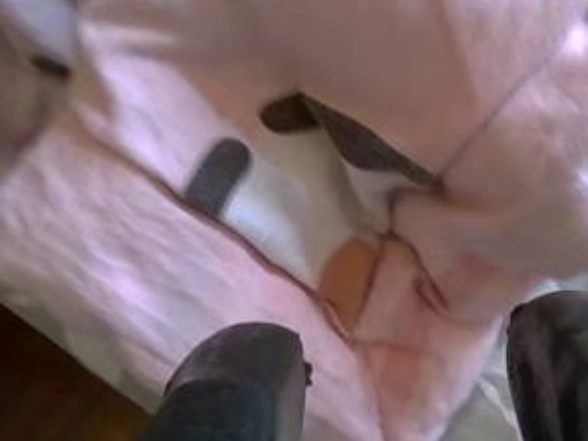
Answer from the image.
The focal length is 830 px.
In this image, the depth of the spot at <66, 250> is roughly 208 mm.
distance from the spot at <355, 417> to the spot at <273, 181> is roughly 67 mm
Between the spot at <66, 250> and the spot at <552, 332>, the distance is 146 mm.
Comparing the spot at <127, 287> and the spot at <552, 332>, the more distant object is the spot at <127, 287>.
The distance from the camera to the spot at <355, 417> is 215 mm.
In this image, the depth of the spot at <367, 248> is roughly 206 mm.
